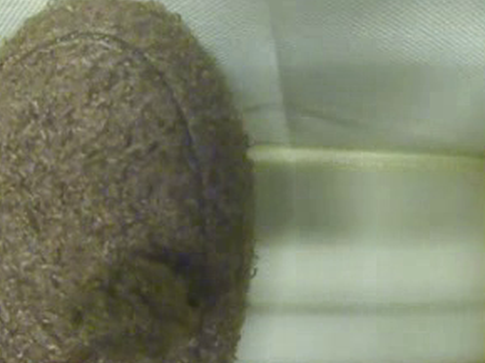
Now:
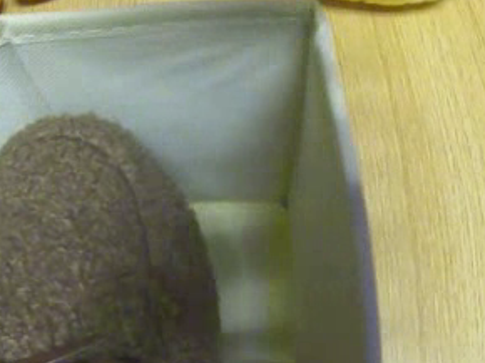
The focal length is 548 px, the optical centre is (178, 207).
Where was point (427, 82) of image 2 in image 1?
out of view
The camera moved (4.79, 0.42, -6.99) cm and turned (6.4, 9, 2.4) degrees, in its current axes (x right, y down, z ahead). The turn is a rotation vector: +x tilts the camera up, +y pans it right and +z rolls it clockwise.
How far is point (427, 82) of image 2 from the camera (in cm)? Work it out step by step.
Same point in image 1: out of view, so can't triangulate
Depth by eye ≈ 33.0 cm
